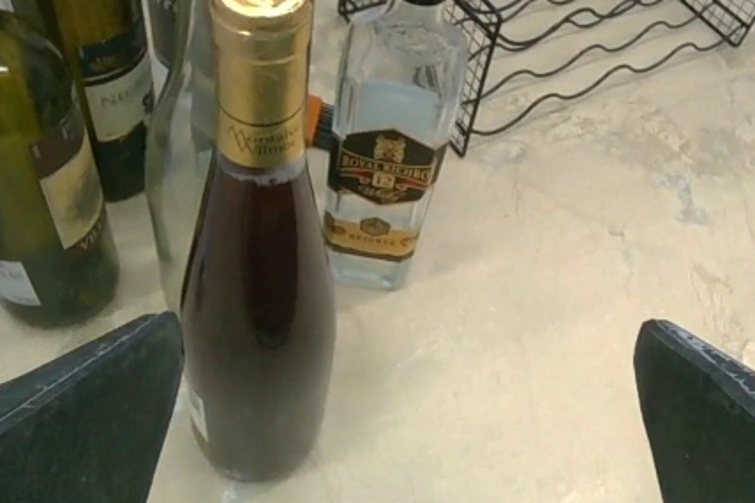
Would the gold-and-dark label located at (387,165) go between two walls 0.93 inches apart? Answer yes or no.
No.
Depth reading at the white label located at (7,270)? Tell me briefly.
16.2 inches, roughly.
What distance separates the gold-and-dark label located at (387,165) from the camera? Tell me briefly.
17.0 inches or so.
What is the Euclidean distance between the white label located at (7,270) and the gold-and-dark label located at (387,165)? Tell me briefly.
My estimate is 8.5 inches.
